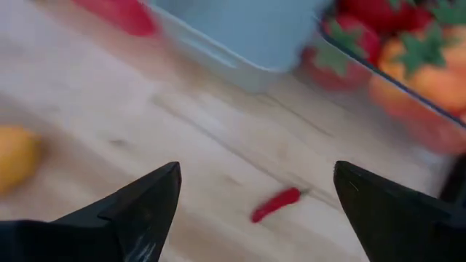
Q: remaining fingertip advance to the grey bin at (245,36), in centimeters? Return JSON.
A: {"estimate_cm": 18.6}
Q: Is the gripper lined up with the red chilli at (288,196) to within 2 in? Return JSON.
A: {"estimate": false}
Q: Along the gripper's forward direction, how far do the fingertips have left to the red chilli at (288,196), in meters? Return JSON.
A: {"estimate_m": 0.102}
